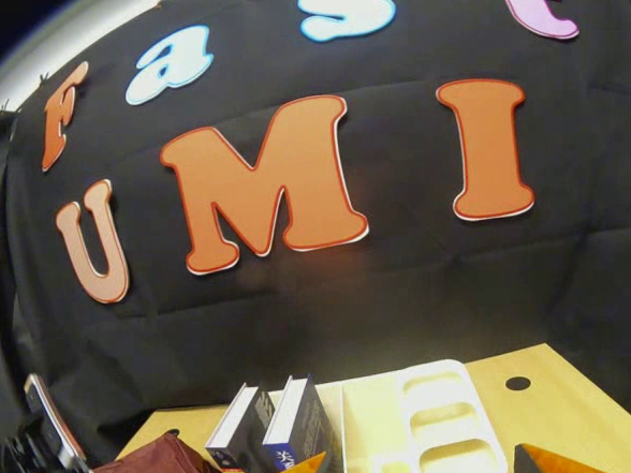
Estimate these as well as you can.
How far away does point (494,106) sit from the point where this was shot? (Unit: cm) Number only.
54.9

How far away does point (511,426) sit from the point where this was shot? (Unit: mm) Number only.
429

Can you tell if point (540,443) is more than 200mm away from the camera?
yes

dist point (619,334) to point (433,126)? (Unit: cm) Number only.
71.4

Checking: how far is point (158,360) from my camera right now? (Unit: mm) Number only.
783

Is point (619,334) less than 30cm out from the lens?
no

